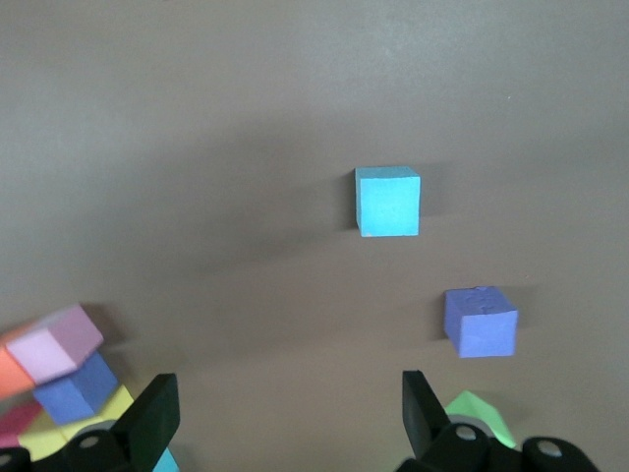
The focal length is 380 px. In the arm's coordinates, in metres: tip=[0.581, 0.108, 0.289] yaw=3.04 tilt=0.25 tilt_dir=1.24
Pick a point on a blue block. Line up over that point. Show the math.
Blue block: pixel (387, 191)
Spot straight below the gripper: (318, 201)
Gap right in the picture ≈ 0.069 m
Gap up in the picture ≈ 0.026 m
Picture right, in the arm's axes = (cos(yaw), sin(yaw)) = (cos(3.04), sin(3.04)) = (-0.995, 0.101)
Picture up, in the arm's axes = (-sin(yaw), cos(yaw)) = (-0.101, -0.995)
Move = gap right × picture right + gap up × picture up = 0.069 × (-0.995, 0.101) + 0.026 × (-0.101, -0.995) = (-0.071, -0.019) m
Goal = tip + move = (0.581, 0.108) + (-0.071, -0.019) = (0.510, 0.089) m
Length of the move = √((-0.071)² + (-0.019)²) = 0.073 m
Lined up already (within 0.02 m)? 0.073 ≥ 0.02, so no
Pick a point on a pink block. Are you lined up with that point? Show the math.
Pink block: pixel (57, 344)
Spot straight below the gripper: (318, 201)
Gap right in the picture ≈ -0.306 m
Gap up in the picture ≈ -0.156 m
Picture right, in the arm's axes = (cos(yaw), sin(yaw)) = (cos(3.04), sin(3.04)) = (-0.995, 0.101)
Picture up, in the arm's axes = (-sin(yaw), cos(yaw)) = (-0.101, -0.995)
Move = gap right × picture right + gap up × picture up = -0.306 × (-0.995, 0.101) + (-0.156) × (-0.101, -0.995) = (0.320, 0.124) m
Goal = tip + move = (0.581, 0.108) + (0.320, 0.124) = (0.901, 0.232) m
Length of the move = √(0.320² + 0.124²) = 0.343 m
Lined up (within 0.02 m)? 0.343 ≥ 0.02, so no
